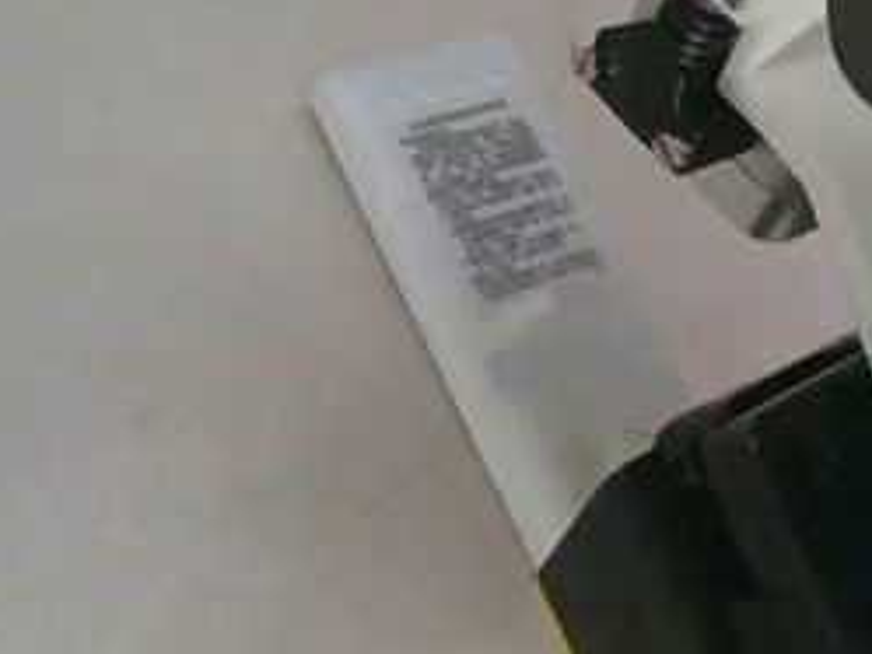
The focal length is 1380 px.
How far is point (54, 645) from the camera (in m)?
0.245
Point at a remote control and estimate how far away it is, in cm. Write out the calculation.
Location: (492, 302)
Edges: (417, 327), (609, 234)
Size in pixels = √((609 - 417)² + (327 - 234)²) = 213 px
Physical size ≈ 4.8 cm
Depth = focal length · physical size / size in pixels = 1380 · 4.8 / 213 = 31.1 cm
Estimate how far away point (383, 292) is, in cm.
29.3
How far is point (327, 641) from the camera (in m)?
0.267
